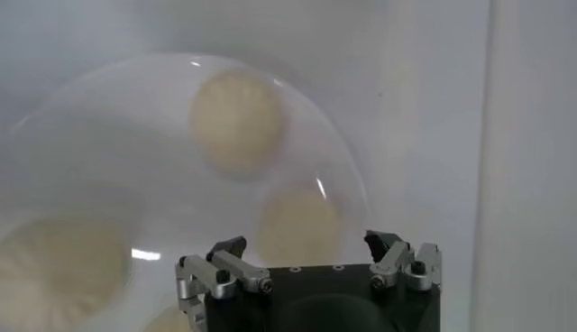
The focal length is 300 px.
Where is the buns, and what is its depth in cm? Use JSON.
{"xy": [235, 119], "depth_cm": 28.0}
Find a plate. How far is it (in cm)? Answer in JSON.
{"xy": [108, 144], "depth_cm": 24.7}
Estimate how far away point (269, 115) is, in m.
0.288
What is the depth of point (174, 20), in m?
0.283
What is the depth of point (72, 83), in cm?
24.3
